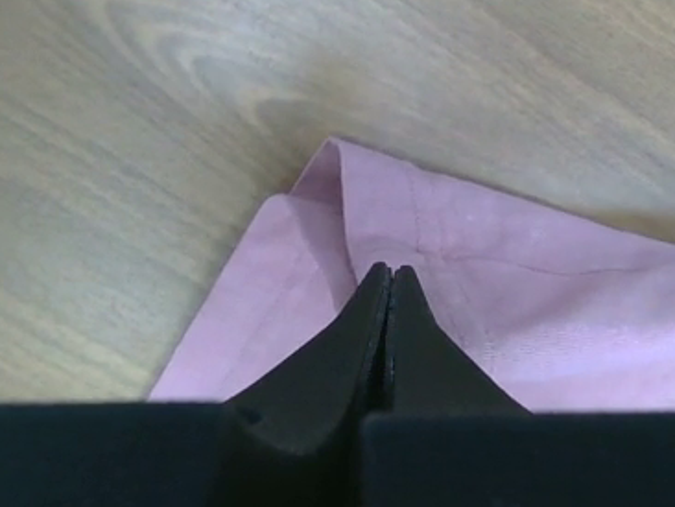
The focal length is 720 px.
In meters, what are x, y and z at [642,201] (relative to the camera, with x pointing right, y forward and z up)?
(0.101, 0.229, 0.017)

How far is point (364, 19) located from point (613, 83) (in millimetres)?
82

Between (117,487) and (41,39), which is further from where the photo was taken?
(41,39)

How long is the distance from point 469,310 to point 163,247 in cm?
9.6

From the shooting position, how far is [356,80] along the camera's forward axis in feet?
0.713

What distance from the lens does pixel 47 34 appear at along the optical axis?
0.211m

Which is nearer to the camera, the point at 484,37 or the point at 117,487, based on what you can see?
the point at 117,487

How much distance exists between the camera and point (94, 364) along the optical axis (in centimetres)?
23.2

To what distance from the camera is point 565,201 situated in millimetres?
228

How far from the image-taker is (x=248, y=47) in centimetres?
21.4

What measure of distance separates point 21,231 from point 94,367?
0.046m

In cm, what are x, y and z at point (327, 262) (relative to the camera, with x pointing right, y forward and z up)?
(-0.3, 22.6, -0.3)

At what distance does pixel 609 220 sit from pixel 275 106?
4.48 inches

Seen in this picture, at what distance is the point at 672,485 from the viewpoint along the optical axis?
31 mm

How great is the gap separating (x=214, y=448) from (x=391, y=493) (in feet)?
0.034

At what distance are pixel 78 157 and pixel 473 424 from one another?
206 millimetres

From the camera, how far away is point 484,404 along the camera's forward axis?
8.0 centimetres

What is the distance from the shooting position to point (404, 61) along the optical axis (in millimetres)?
217

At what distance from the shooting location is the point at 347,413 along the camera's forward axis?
78mm

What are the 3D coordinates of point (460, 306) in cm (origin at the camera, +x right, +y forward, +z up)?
(3.9, 22.8, -1.7)
